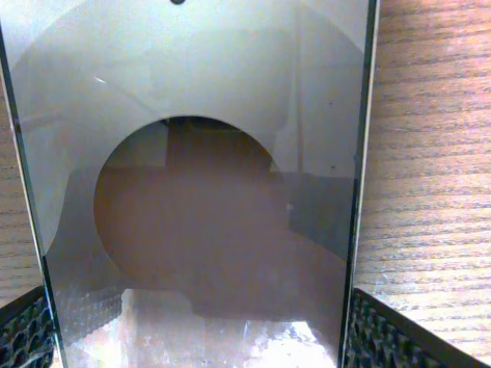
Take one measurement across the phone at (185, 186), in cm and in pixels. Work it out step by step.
Physical size ≈ 8.5 cm
Edges: (24, 186), (361, 186)
Size in pixels = 361 − 24 = 337 px
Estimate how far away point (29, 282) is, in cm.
9.5
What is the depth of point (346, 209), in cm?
8.4
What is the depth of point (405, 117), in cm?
8.1
